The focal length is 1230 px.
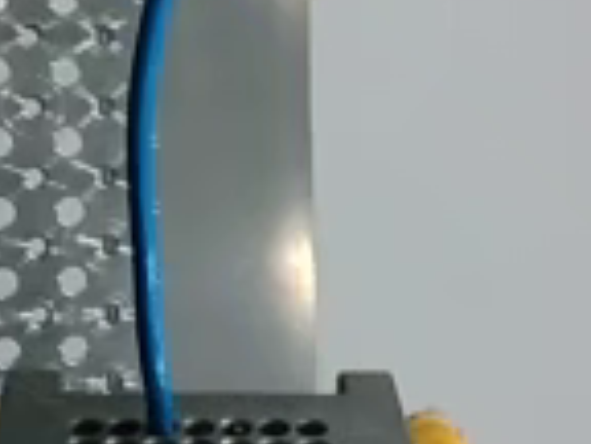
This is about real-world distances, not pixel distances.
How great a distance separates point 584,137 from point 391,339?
0.285ft

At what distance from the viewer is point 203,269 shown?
360mm

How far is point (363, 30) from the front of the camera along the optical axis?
37.6 centimetres

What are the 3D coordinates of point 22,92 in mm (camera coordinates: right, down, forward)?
(-77, -37, 345)

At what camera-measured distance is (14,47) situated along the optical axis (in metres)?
0.344

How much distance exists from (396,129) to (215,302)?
0.076 meters

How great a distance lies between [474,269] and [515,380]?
3.7 cm

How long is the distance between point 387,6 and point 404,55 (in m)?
0.015

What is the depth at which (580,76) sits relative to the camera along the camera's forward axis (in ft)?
1.288

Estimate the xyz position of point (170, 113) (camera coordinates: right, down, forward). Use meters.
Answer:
(-0.036, -0.032, 0.357)

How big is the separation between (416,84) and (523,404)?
10.5cm

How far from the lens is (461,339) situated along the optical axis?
385mm

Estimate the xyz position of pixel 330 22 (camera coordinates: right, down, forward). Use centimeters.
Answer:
(1.0, -5.9, 37.2)

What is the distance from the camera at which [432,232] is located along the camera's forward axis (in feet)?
1.253

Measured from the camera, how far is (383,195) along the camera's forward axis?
0.378 m

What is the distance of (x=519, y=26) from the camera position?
0.387 metres

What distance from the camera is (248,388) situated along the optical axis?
0.365m
